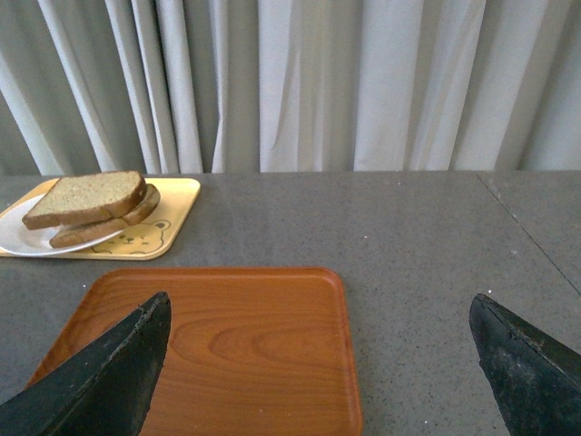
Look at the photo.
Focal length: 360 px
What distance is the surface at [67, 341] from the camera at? 385 mm
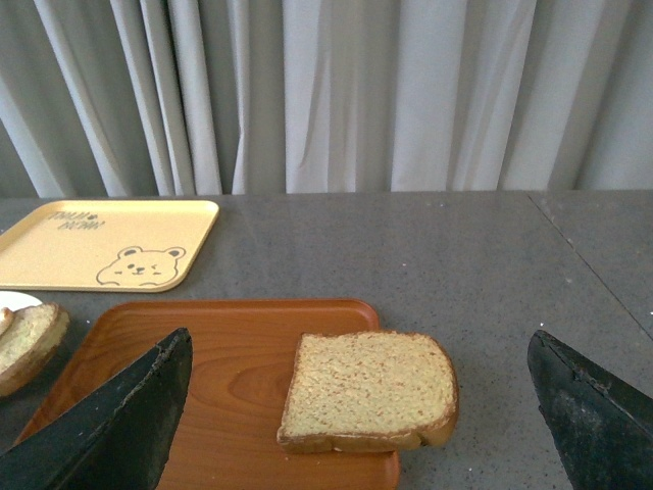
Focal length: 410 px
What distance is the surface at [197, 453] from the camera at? 325 mm
